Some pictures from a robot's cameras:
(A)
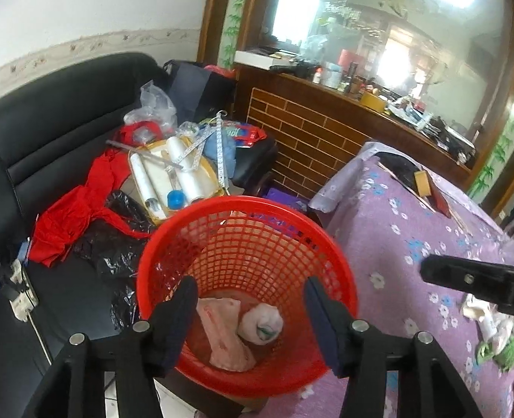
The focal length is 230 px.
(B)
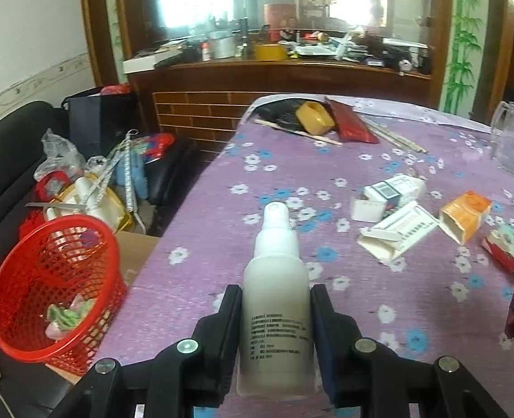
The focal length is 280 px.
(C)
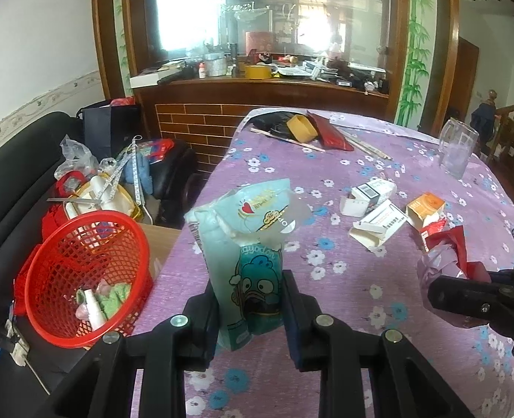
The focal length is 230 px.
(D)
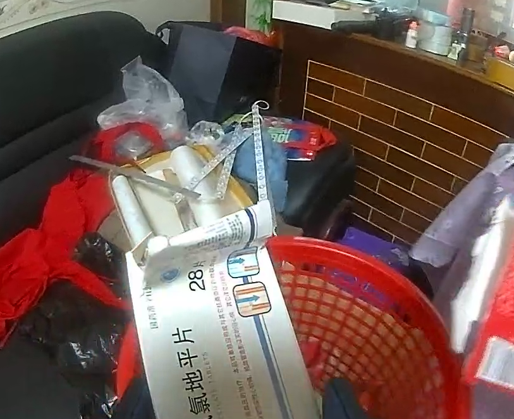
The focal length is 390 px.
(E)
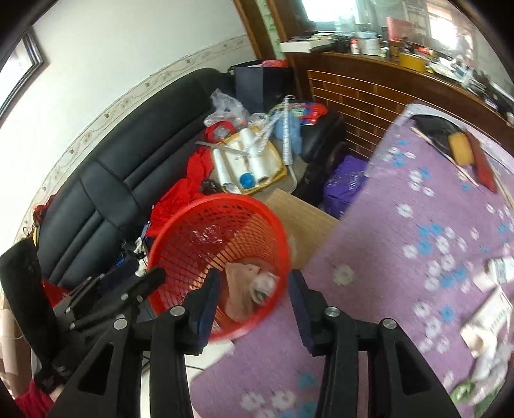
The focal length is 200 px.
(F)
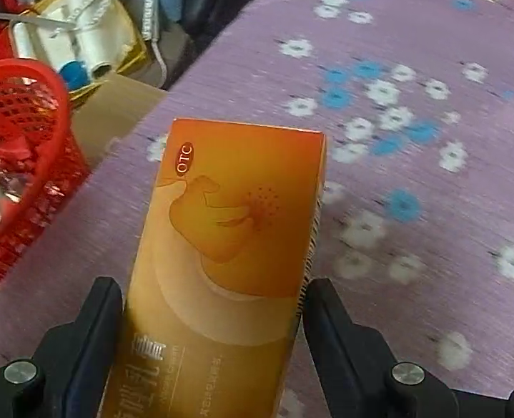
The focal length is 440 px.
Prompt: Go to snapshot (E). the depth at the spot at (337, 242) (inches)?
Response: around 9.5 in

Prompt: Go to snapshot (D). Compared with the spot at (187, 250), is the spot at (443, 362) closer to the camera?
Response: nope

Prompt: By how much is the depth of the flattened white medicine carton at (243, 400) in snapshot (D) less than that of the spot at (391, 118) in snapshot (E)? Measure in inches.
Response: 19.3 in

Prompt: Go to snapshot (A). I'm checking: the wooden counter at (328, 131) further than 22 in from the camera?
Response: yep

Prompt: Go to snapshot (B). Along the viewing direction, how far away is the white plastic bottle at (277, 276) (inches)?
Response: around 4.4 in

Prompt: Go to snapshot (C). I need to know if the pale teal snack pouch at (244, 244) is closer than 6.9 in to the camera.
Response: yep

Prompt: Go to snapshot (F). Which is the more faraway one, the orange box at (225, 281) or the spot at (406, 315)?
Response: the spot at (406, 315)

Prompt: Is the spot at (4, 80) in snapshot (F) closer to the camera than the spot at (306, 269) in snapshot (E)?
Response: nope

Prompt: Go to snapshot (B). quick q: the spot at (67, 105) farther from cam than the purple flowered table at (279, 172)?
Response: yep

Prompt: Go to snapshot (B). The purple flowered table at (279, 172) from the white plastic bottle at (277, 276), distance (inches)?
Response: around 13.3 in

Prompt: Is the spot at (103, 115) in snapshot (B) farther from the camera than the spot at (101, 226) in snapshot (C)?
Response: yep

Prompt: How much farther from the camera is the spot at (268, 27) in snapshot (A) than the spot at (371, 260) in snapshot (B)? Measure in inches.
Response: 26.5 in

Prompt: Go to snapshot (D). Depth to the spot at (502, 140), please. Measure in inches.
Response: around 31.2 in

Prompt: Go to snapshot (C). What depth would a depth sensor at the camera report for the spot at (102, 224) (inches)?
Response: around 11.8 in

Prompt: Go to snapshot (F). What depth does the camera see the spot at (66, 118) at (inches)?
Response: around 11.4 in

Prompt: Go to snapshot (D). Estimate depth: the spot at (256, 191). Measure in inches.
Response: around 33.9 in

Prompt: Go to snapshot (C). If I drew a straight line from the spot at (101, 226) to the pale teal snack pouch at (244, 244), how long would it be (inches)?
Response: around 12.3 in

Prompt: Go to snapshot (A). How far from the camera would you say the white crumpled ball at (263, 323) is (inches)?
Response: around 11.6 in

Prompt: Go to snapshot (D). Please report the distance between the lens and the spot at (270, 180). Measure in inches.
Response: around 35.0 in

